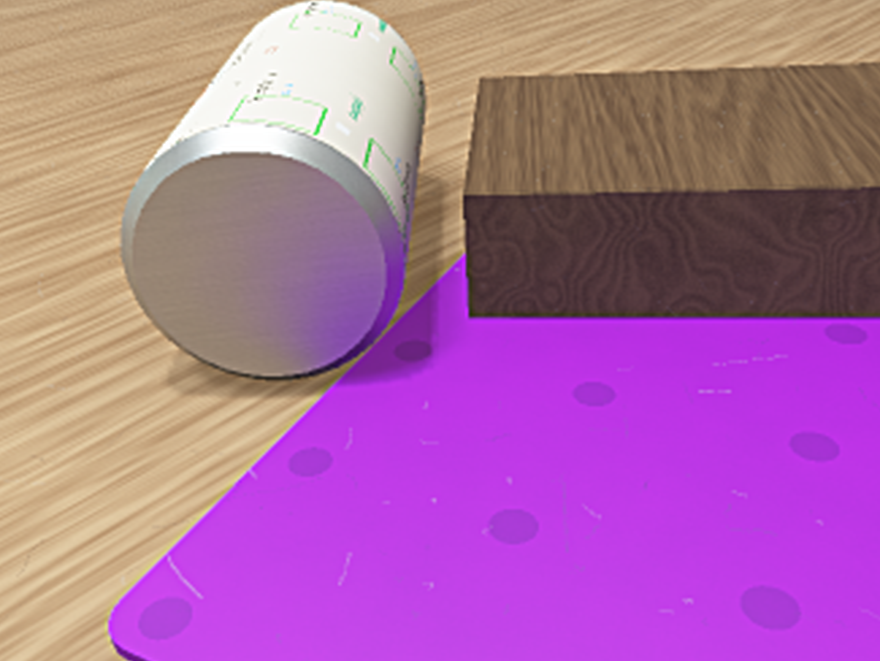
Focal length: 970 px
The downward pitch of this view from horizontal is 32°.
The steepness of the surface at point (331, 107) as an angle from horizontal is 30°.
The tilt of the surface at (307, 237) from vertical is 0°.
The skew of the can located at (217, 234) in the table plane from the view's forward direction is 4°.
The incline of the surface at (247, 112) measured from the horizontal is 1°.
